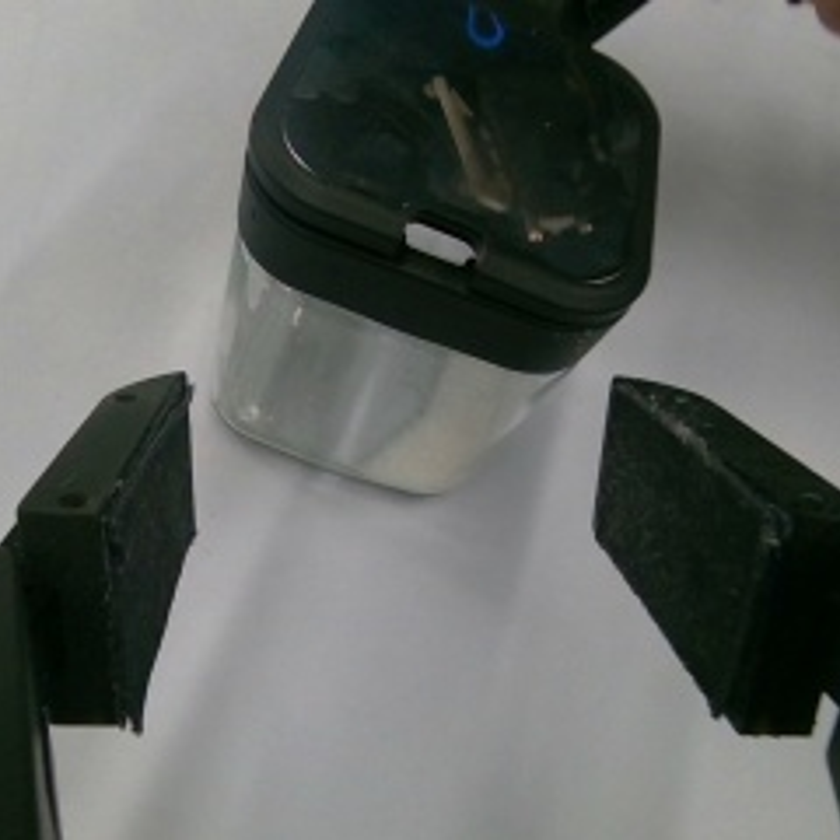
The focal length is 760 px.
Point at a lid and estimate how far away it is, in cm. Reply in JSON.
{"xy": [453, 134], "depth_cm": 13.7}
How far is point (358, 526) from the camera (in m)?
0.19
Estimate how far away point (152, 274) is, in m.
0.21
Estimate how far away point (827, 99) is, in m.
0.33
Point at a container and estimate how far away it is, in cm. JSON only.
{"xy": [442, 243], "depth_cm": 12.8}
